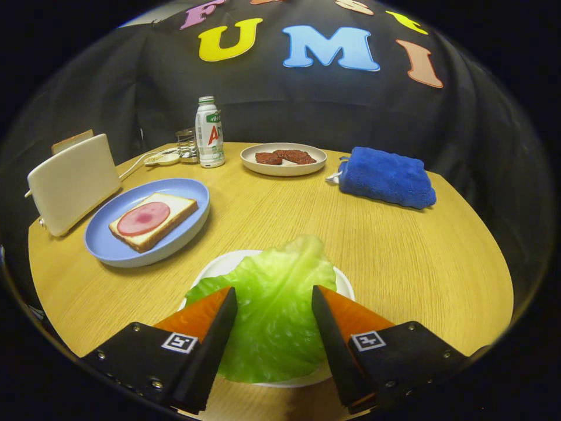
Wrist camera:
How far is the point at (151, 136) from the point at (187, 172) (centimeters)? Estimated: 73.0 cm.
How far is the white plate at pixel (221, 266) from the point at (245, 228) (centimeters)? Estimated: 8.6 cm.
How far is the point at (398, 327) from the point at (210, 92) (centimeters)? Estimated: 91.7 cm.
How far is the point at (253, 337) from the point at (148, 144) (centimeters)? Estimated: 121.1 cm.
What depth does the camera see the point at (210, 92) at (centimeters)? Its depth is about 61.6 cm.
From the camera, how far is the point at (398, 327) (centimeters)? It's about 6.2 cm away.
